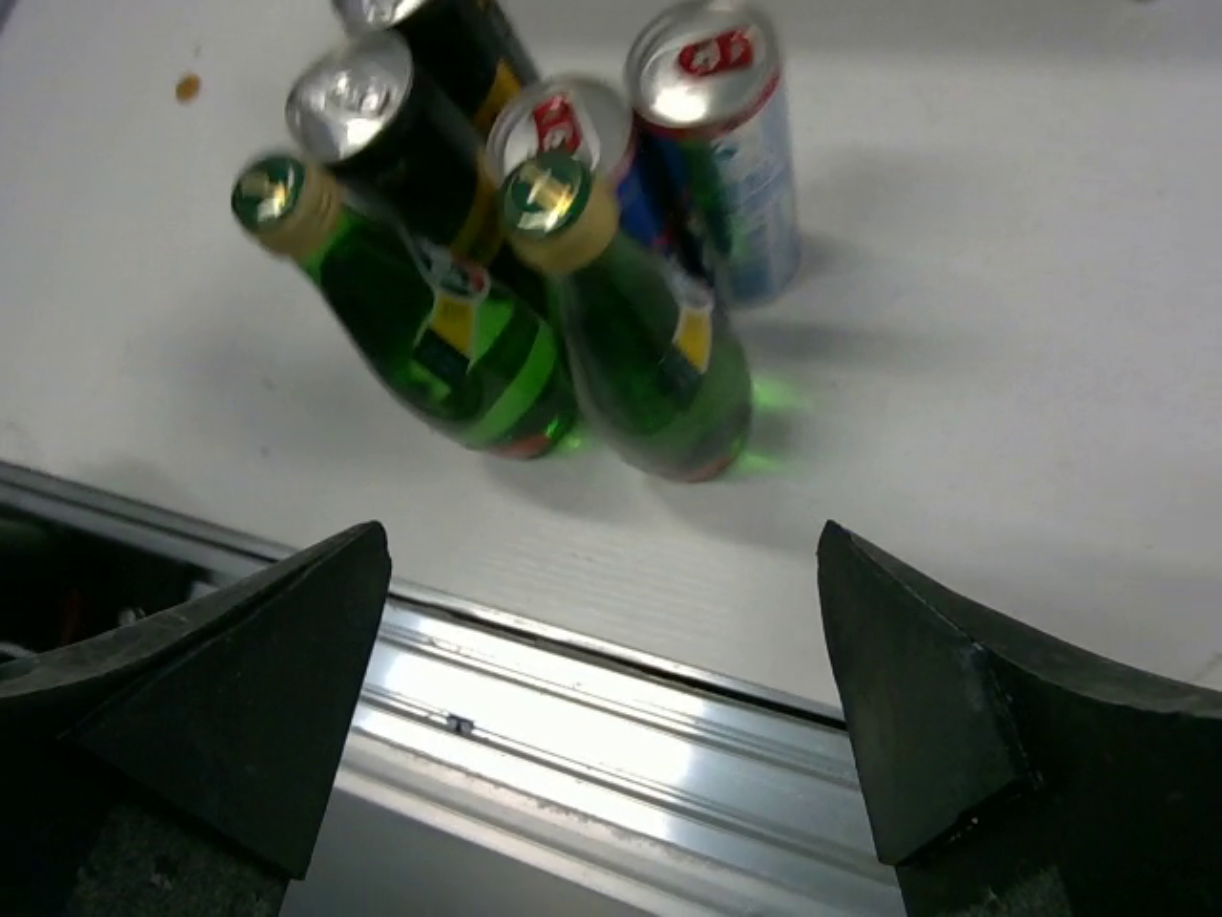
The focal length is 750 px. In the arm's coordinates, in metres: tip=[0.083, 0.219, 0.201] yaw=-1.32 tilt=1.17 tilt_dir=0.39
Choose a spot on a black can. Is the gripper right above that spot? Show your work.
Black can: at (468, 46)
Going straight down, the gripper lands at: (753, 610)
Error right in the picture ≈ -0.081 m
Error up in the picture ≈ 0.208 m
Picture right, in the arm's axes = (cos(yaw), sin(yaw)) = (cos(-1.32), sin(-1.32)) = (0.248, -0.969)
Picture up, in the arm's axes = (-sin(yaw), cos(yaw)) = (0.969, 0.248)
Move = error right · picture right + error up · picture up = -0.081 · (0.248, -0.969) + 0.208 · (0.969, 0.248) = (0.181, 0.130) m
New position = tip + move = (0.083, 0.219) + (0.181, 0.130) = (0.264, 0.349) m
Length of the move = √(0.181² + 0.130²) = 0.223 m
Lined up (within 0.02 m)? 0.223 ≥ 0.02, so no
